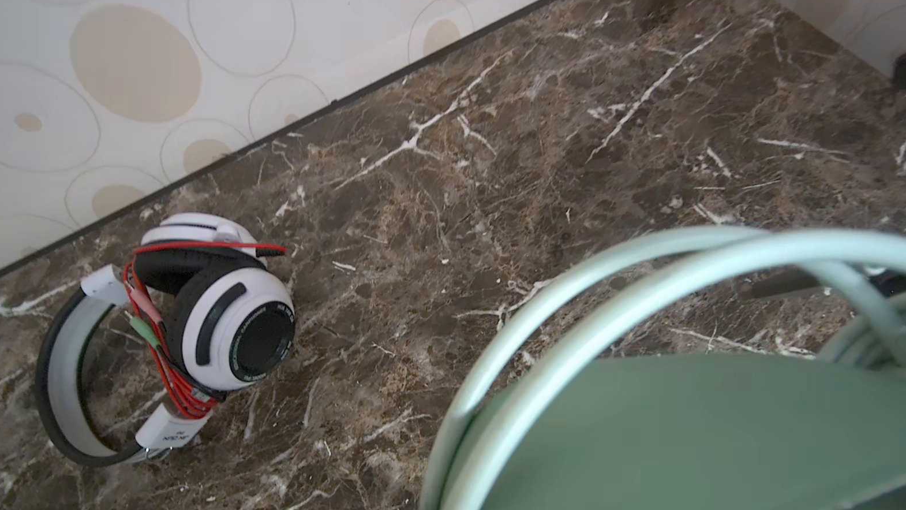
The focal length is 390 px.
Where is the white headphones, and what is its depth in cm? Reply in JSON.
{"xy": [224, 335], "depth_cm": 28.3}
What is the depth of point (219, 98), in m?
0.437
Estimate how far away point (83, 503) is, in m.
0.332
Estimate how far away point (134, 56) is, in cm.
37.1
